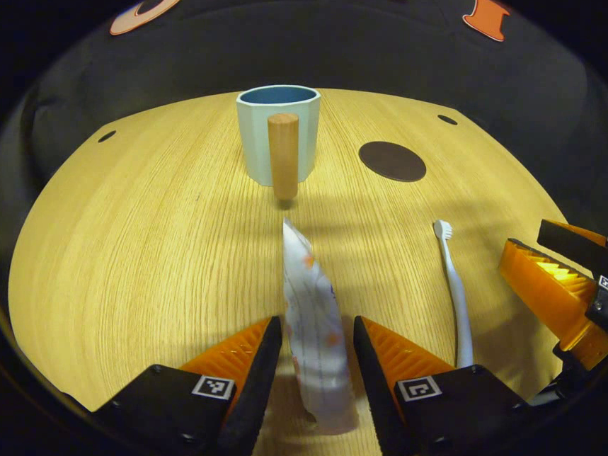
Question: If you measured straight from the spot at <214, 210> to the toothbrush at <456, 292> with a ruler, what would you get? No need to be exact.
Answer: around 10 in

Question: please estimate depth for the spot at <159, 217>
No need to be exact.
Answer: around 8 in

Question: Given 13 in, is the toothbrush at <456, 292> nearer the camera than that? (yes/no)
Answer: yes

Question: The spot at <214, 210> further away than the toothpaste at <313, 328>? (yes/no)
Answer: yes

